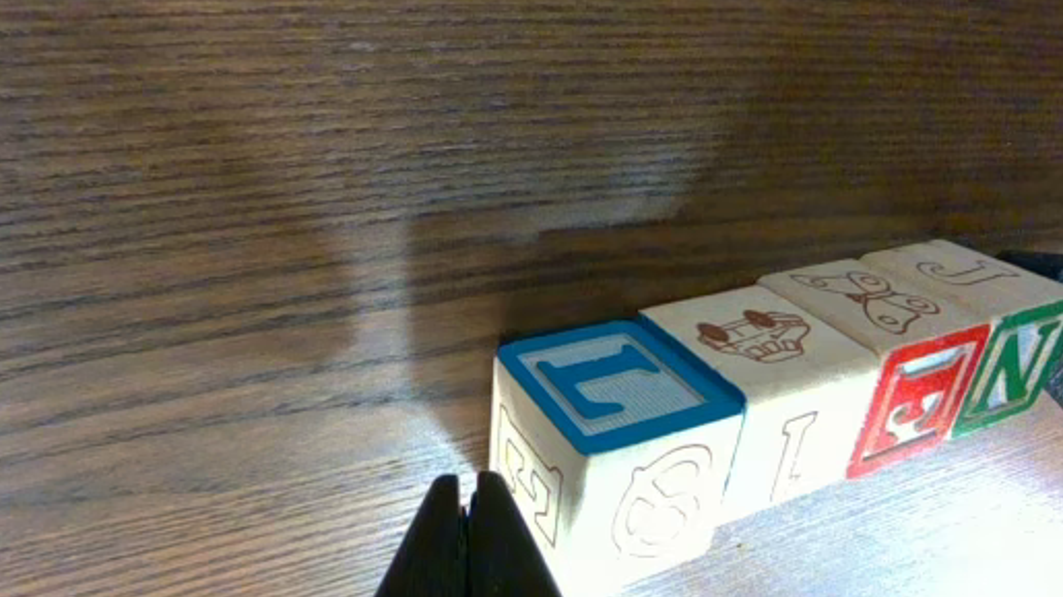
1. Tell me if the blue-topped pale cube @ x=618, y=416 is wider than 2.4 inches.
1. Yes
2. No
2. No
